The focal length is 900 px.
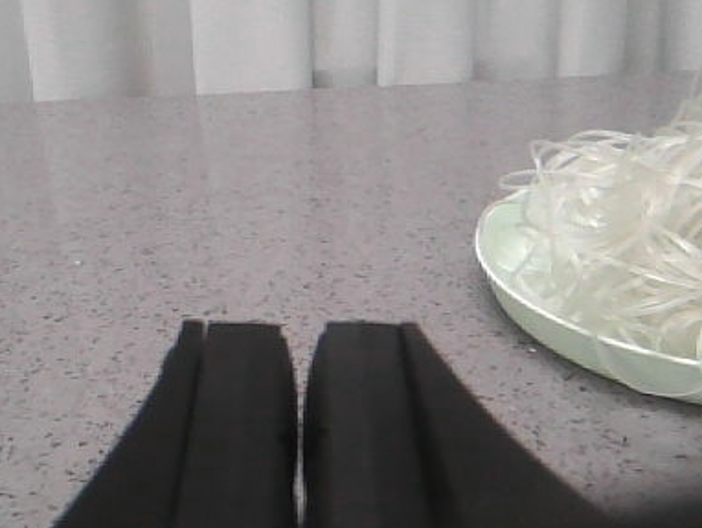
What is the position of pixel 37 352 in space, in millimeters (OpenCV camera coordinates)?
(-119, 33, 344)

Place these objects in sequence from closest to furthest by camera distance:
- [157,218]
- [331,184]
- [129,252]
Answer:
[129,252]
[157,218]
[331,184]

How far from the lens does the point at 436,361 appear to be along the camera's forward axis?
4.13 inches

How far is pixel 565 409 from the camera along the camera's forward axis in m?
0.298

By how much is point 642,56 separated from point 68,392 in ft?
1.925

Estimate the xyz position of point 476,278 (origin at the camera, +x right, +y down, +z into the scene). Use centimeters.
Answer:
(5.3, 0.6, 38.7)

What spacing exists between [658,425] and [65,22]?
0.579m

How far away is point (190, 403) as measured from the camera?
0.311 ft

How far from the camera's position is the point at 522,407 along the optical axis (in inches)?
11.80

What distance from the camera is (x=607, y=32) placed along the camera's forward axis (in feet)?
2.342

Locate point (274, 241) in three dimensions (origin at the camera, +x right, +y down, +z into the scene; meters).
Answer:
(-0.037, -0.011, 0.434)

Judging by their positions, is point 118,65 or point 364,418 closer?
point 364,418

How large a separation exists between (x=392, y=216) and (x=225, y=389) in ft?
1.190

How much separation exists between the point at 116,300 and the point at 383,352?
0.292 metres

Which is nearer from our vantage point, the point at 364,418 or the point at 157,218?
the point at 364,418

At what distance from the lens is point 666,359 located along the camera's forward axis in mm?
283

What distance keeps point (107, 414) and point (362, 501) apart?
237 millimetres

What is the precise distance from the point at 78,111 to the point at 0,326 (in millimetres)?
364

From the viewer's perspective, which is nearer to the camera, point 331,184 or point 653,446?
point 653,446

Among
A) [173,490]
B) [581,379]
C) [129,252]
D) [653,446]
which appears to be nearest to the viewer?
[173,490]

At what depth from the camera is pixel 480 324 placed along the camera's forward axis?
1.148 feet

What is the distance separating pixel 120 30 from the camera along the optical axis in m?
0.724

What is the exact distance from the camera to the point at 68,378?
32.6cm
